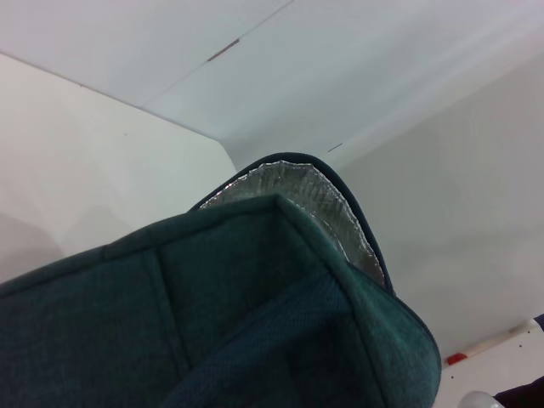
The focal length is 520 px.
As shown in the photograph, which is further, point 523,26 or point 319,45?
point 523,26

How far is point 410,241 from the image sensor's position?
1411mm

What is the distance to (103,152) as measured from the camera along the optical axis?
0.482 meters

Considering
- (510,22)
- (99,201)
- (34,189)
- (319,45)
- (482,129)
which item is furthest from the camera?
(482,129)

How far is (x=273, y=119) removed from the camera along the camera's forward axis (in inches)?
33.76

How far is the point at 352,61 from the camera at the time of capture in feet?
2.554

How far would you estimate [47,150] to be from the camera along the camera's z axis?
0.404 metres

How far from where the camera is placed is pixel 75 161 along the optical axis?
1.413 feet

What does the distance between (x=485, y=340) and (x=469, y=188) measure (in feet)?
1.352

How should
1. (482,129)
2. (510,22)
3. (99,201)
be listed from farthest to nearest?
(482,129) → (510,22) → (99,201)

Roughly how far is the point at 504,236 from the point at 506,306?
0.186 meters

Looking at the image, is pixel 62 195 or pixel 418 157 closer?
pixel 62 195

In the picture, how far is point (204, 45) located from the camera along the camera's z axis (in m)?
0.545

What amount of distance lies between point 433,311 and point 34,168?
1.248 metres

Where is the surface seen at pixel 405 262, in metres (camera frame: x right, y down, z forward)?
(0.377, 0.152, 1.419)

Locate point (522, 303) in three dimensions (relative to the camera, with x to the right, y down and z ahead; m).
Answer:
(0.666, 0.254, 1.366)

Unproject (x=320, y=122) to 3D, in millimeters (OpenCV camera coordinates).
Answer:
(103, -161, 994)

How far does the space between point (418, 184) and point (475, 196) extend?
14.5 cm

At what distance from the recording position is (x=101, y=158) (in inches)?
18.65

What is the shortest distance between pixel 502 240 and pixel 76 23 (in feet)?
4.045

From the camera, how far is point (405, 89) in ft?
3.433

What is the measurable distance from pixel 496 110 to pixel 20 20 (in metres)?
1.222

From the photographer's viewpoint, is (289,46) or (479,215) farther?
(479,215)
